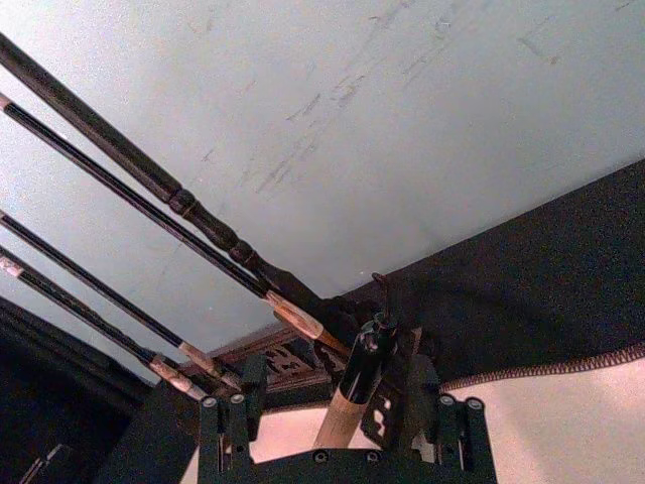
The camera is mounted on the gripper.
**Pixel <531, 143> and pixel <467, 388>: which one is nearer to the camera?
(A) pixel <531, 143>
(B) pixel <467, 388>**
B

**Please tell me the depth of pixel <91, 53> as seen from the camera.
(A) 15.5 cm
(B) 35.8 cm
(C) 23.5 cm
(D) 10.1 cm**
B

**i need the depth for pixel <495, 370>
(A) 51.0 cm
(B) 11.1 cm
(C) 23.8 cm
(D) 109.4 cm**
C

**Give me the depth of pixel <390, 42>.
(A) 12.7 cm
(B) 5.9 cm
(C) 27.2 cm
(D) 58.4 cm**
C

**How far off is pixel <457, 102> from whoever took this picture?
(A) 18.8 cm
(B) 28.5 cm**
B

